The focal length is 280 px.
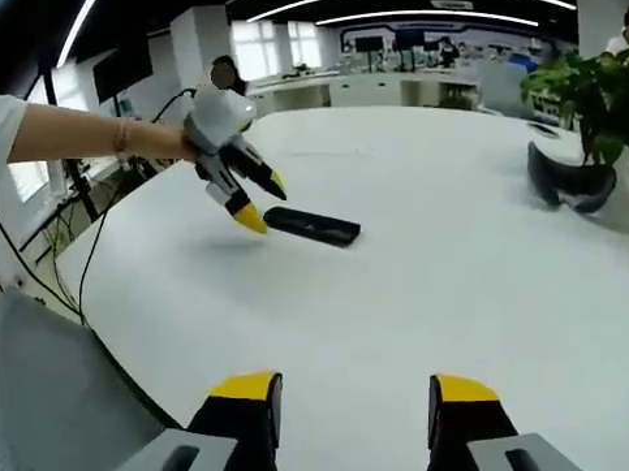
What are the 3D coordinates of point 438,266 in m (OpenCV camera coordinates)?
(0.141, 0.035, 0.290)

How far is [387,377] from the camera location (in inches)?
7.94

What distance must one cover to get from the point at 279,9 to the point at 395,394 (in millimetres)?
4802

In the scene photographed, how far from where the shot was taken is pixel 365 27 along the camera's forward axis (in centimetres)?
347.1

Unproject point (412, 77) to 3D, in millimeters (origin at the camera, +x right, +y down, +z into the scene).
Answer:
(725, -1257, 1799)

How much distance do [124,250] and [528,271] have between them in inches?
26.36

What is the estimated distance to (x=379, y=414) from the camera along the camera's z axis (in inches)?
6.99

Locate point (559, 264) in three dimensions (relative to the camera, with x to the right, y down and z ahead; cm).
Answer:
(30.3, 3.6, 24.0)

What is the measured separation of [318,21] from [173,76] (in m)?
2.655

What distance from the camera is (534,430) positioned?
0.120 m

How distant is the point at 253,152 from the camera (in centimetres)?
38.1

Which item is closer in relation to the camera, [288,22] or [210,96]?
[210,96]

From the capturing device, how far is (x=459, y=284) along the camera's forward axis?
10.34 inches

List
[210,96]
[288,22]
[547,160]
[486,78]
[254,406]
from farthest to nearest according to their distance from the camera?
[288,22] > [486,78] > [547,160] > [210,96] > [254,406]

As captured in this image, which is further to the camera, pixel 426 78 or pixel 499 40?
pixel 499 40

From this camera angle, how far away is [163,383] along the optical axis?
226 mm

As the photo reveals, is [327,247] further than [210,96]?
Yes

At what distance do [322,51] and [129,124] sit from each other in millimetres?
4818

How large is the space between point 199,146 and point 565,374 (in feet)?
1.510

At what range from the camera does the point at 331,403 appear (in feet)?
0.634

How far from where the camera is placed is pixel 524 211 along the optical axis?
33.5cm

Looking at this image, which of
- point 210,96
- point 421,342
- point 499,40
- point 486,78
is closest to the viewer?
point 421,342

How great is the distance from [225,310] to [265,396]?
0.231 m
